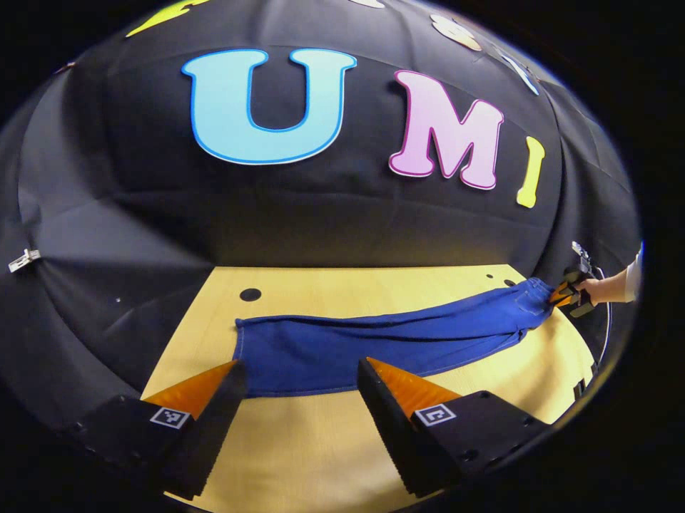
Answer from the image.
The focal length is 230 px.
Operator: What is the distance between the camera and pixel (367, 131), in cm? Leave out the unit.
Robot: 38.1
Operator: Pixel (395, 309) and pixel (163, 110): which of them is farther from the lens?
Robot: pixel (395, 309)
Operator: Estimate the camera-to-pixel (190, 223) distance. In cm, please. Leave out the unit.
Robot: 43.8
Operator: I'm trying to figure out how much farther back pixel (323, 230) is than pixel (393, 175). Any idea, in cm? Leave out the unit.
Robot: 7.1
